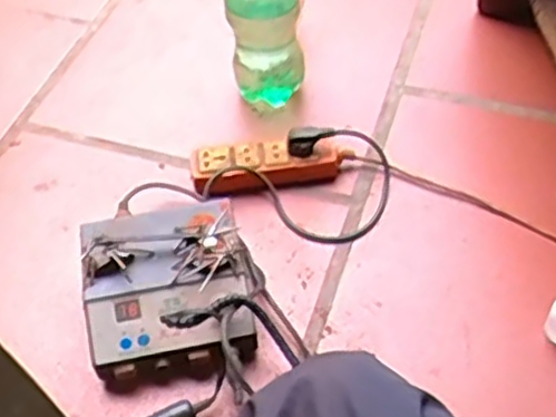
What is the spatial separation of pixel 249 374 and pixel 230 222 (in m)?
0.16

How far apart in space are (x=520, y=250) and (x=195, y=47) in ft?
1.73

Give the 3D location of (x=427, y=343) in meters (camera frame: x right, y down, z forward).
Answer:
(0.160, 0.145, 0.832)

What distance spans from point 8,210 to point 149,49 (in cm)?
32.2

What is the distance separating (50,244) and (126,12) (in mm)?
439

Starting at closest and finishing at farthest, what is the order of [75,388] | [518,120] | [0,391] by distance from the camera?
[0,391] < [75,388] < [518,120]

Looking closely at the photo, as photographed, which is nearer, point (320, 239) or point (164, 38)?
point (320, 239)

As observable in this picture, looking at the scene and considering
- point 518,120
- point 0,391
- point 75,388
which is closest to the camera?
point 0,391

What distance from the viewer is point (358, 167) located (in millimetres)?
989

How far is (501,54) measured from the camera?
1061mm

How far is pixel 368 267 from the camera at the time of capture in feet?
2.96

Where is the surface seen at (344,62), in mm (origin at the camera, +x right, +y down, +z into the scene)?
(100, -218, 1136)

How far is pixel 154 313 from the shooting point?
80.5cm

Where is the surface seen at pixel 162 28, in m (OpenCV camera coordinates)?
(-0.177, -0.274, 1.148)

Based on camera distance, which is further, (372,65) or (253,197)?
(372,65)

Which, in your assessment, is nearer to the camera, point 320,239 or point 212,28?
point 320,239

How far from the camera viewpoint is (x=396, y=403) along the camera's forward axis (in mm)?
559

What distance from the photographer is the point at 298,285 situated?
897mm

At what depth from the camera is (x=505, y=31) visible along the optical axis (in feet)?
3.54

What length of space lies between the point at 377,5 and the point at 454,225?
41.6 centimetres

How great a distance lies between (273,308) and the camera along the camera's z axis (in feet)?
2.78

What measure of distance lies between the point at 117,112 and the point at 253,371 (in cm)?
43.5

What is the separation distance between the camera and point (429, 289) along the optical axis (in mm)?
869
